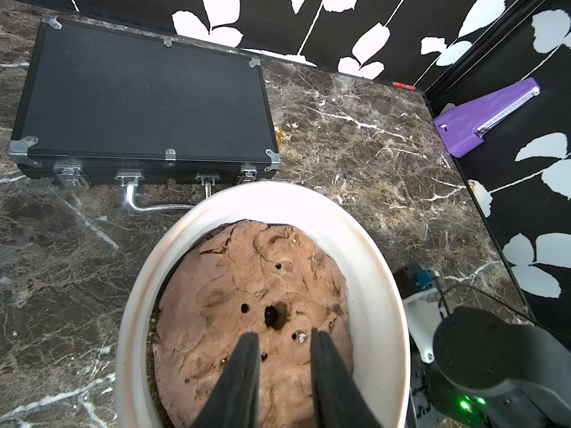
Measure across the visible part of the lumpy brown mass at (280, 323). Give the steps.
Physical size ~ 16.7 cm
Opposite edges: (157, 324), (348, 323)
Size in pixels = sqrt((348 - 157)**2 + (324 - 323)**2) = 191 px
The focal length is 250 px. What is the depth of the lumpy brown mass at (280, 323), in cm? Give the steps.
Depth = focal length * physical size / size in pixels = 250 * 16.7 / 191 = 21.9 cm
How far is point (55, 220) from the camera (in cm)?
28.3
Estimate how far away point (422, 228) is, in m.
0.500
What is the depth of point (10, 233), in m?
0.264
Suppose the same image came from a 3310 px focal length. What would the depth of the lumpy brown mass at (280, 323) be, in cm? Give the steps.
Depth = focal length * physical size / size in pixels = 3310 * 16.7 / 191 = 289.4 cm
